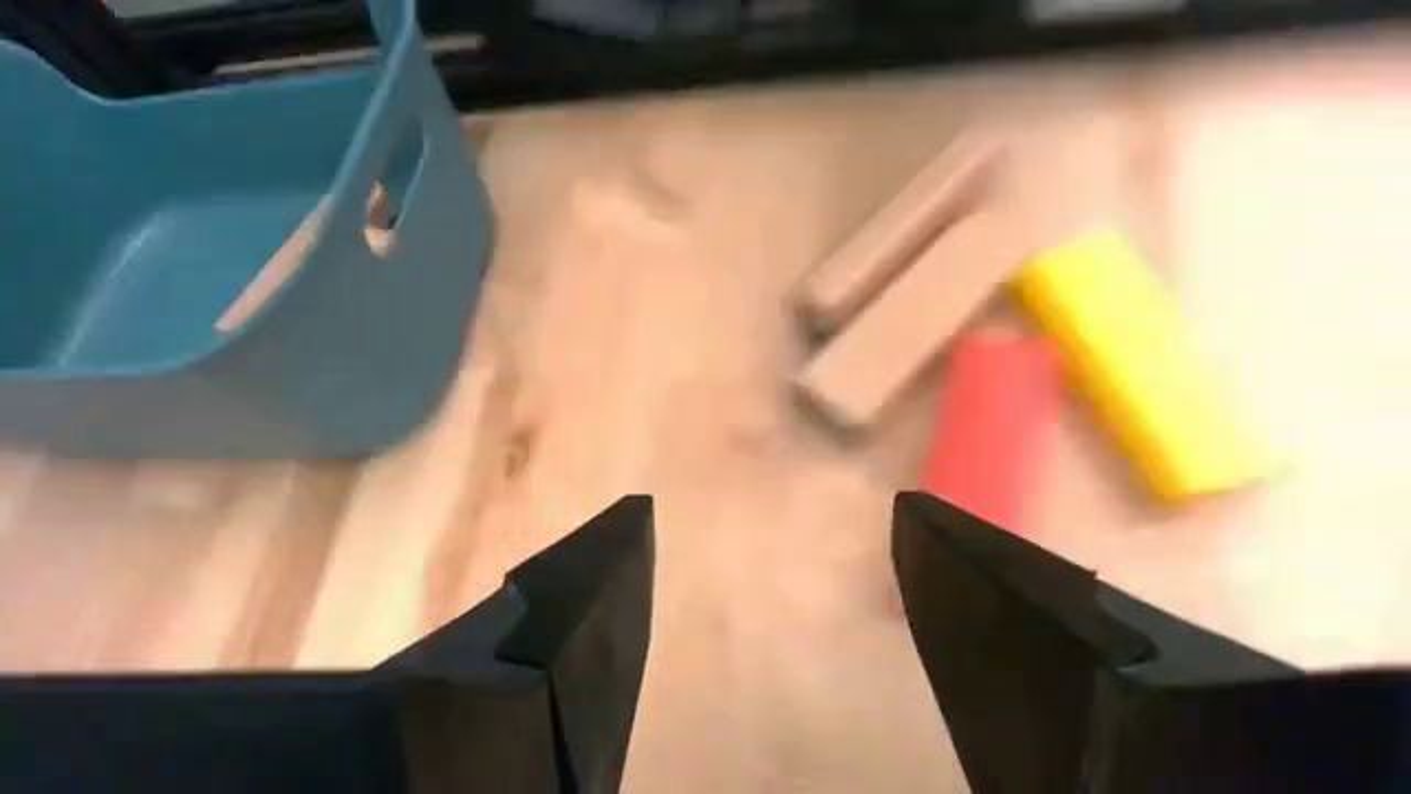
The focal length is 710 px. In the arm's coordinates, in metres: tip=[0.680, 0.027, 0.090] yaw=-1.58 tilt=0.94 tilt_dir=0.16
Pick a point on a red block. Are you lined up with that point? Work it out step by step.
Red block: pixel (986, 424)
Going straight down, the gripper lands at: (825, 643)
Gap right in the image: about 0.046 m
Gap up in the image: about 0.047 m
Image right, in the arm's axes = (cos(yaw), sin(yaw)) = (cos(-1.58), sin(-1.58)) = (-0.009, -1.000)
Image up, in the arm's axes = (-sin(yaw), cos(yaw)) = (1.000, -0.009)
Move = gap right * image right + gap up * image up = 0.046 * (-0.009, -1.000) + 0.047 * (1.000, -0.009) = (0.047, -0.046) m
New position = tip + move = (0.680, 0.027) + (0.047, -0.046) = (0.727, -0.019) m
Length of the move = sqrt(0.047^2 + (-0.046)^2) = 0.066 m
Lined up (within 0.02 m)? 0.066 >= 0.02, so no
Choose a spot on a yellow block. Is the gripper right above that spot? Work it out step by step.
Yellow block: pixel (1136, 362)
Going straight down, the gripper lands at: (825, 643)
Gap right in the image: about 0.085 m
Gap up in the image: about 0.061 m
Image right, in the arm's axes = (cos(yaw), sin(yaw)) = (cos(-1.58), sin(-1.58)) = (-0.009, -1.000)
Image up, in the arm's axes = (-sin(yaw), cos(yaw)) = (1.000, -0.009)
Move = gap right * image right + gap up * image up = 0.085 * (-0.009, -1.000) + 0.061 * (1.000, -0.009) = (0.060, -0.086) m
New position = tip + move = (0.680, 0.027) + (0.060, -0.086) = (0.740, -0.059) m
Length of the move = sqrt(0.060^2 + (-0.086)^2) = 0.105 m
Lined up (within 0.02 m)? 0.105 >= 0.02, so no
